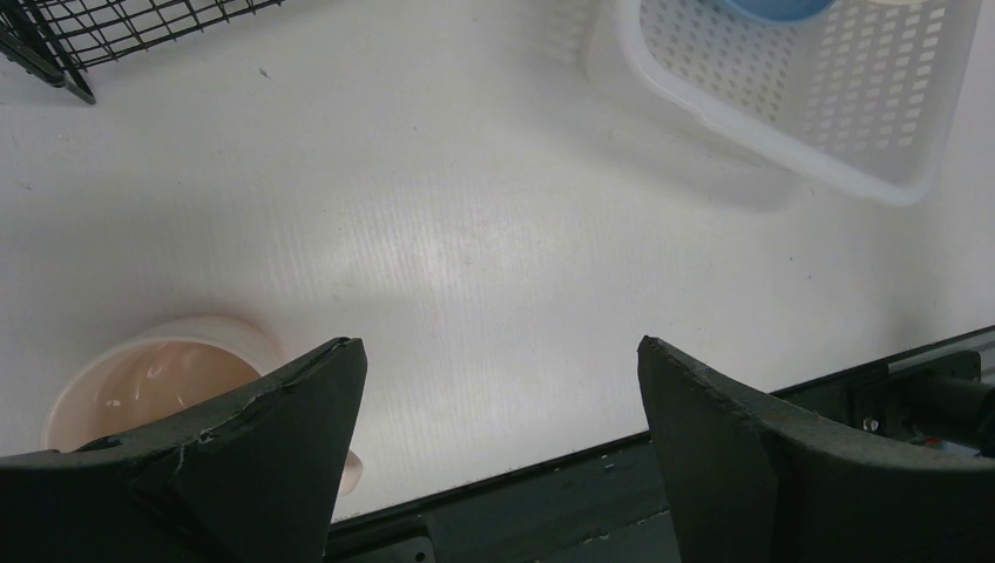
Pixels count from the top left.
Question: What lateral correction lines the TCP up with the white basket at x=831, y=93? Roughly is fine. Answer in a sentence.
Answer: For the fingers to line up with the white basket, the hand should shift 0.26m right.

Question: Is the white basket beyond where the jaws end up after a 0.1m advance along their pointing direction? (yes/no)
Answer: yes

